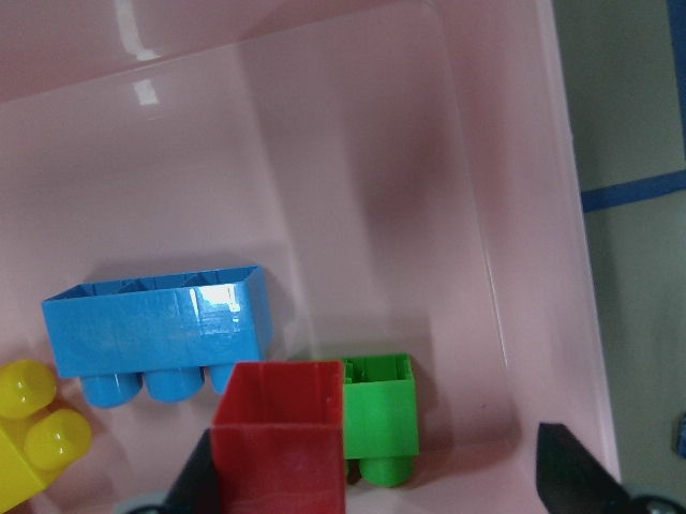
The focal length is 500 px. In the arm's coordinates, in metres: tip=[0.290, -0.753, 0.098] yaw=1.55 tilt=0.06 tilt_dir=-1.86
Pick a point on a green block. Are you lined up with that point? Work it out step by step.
Green block: pixel (379, 396)
Where the gripper would land: (380, 353)
Error right in the image ≈ 0.000 m
Error up in the image ≈ -0.011 m
Image right, in the arm's axes = (cos(yaw), sin(yaw)) = (cos(1.55), sin(1.55)) = (0.021, 1.000)
Image up, in the arm's axes = (-sin(yaw), cos(yaw)) = (-1.000, 0.021)
Move = error right · image right + error up · image up = 0.000 · (0.021, 1.000) + (-0.011) · (-1.000, 0.021) = (0.011, 0.000) m
Goal = tip + move = (0.290, -0.753) + (0.011, 0.000) = (0.301, -0.753) m
Distance to move = √(0.011² + 0.000²) = 0.011 m
Lined up (within 0.02 m)? 0.011 < 0.02, so yes
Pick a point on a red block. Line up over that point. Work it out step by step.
Red block: pixel (306, 471)
Where the gripper would land: (380, 353)
Error right in the image ≈ -0.019 m
Error up in the image ≈ 0.006 m (as if seen from straight overhead; perspective puts the point's pixel below the landing spot)
Image right, in the arm's axes = (cos(yaw), sin(yaw)) = (cos(1.55), sin(1.55)) = (0.021, 1.000)
Image up, in the arm's axes = (-sin(yaw), cos(yaw)) = (-1.000, 0.021)
Move = error right · image right + error up · image up = -0.019 · (0.021, 1.000) + 0.006 · (-1.000, 0.021) = (-0.006, -0.019) m
Goal = tip + move = (0.290, -0.753) + (-0.006, -0.019) = (0.284, -0.772) m
Distance to move = √((-0.006)² + (-0.019)²) = 0.01992 m
Lined up before the move (within 0.02 m)? 0.01992 < 0.02, so yes
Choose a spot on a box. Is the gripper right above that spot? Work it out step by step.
Box: pixel (366, 149)
Where the gripper would land: (380, 353)
Error right in the image ≈ -0.005 m
Error up in the image ≈ 0.102 m
Image right, in the arm's axes = (cos(yaw), sin(yaw)) = (cos(1.55), sin(1.55)) = (0.021, 1.000)
Image up, in the arm's axes = (-sin(yaw), cos(yaw)) = (-1.000, 0.021)
Move = error right · image right + error up · image up = -0.005 · (0.021, 1.000) + 0.102 · (-1.000, 0.021) = (-0.102, -0.003) m
Goal = tip + move = (0.290, -0.753) + (-0.102, -0.003) = (0.188, -0.756) m
Distance to move = √((-0.102)² + (-0.003)²) = 0.102 m
Lined up (within 0.02 m)? 0.102 ≥ 0.02, so no
